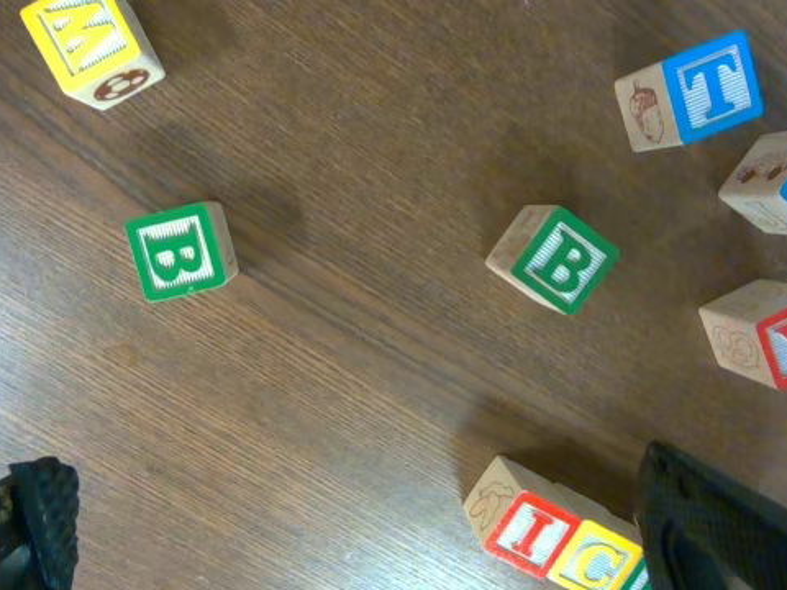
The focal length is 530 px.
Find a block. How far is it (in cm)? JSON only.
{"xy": [691, 97], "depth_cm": 18.4}
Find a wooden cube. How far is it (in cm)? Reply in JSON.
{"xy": [771, 325], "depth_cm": 19.9}
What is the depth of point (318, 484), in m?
0.237
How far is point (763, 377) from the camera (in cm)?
20.8
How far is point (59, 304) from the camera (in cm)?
22.1
